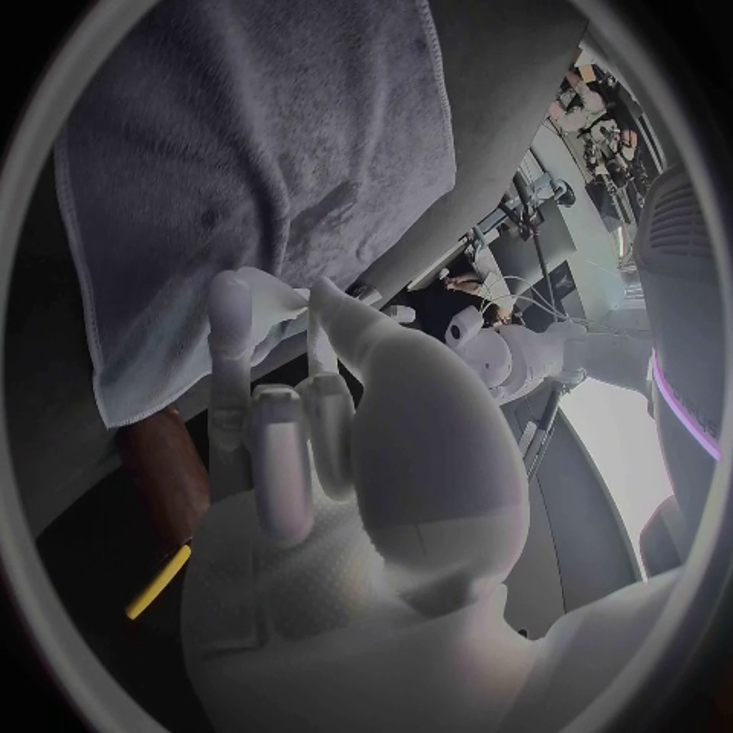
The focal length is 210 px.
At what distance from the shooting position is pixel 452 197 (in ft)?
0.835

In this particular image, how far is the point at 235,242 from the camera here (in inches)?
3.87

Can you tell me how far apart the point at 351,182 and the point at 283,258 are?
66mm

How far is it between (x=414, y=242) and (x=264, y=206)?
12.20 inches

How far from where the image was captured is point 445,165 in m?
0.162

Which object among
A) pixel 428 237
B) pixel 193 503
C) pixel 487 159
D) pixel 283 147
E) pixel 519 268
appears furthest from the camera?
pixel 519 268

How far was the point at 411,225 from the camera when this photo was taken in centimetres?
25.1

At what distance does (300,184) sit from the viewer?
9.8 centimetres

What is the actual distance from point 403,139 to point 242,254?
0.126m

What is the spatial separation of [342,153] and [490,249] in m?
1.455

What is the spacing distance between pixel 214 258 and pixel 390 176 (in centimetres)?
13.9

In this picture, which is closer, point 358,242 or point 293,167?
point 293,167

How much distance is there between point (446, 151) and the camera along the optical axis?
14.2 cm

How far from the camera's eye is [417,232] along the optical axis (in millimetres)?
308

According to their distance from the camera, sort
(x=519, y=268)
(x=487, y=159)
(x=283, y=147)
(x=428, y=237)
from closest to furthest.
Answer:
1. (x=283, y=147)
2. (x=487, y=159)
3. (x=428, y=237)
4. (x=519, y=268)

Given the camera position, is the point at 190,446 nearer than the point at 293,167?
No

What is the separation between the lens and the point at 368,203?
158 mm

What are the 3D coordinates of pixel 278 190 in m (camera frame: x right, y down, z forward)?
(-0.041, -0.070, 0.083)

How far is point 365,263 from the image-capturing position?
10.55 inches

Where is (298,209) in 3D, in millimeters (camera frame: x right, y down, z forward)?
(-41, -81, 115)

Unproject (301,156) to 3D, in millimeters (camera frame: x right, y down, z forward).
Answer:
(-31, -87, 83)

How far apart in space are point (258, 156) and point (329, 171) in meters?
0.054

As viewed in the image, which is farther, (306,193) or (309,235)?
(309,235)
